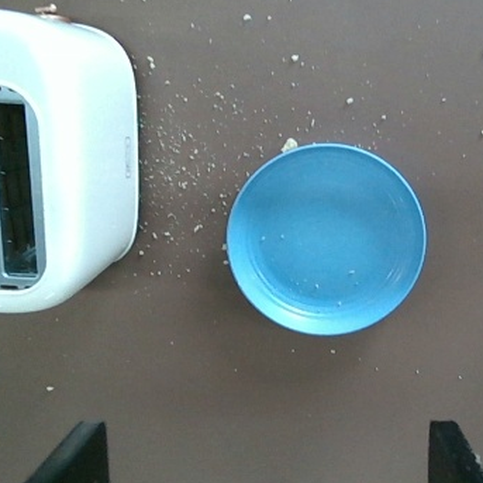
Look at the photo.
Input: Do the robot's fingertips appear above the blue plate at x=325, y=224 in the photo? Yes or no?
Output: No.
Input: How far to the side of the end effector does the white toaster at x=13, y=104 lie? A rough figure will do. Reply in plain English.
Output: The left/right displacement of the white toaster at x=13, y=104 relative to the tool tip is 19 cm left.
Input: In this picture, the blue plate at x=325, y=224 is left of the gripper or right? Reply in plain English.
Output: In this image, the blue plate at x=325, y=224 sits on the gripper's right.
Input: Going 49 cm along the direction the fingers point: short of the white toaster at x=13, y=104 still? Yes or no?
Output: no
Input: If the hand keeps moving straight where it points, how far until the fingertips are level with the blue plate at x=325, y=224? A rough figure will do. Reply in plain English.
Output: Moving straight along its axis, the tool tip reaches the level of the blue plate at x=325, y=224 after 39 cm.
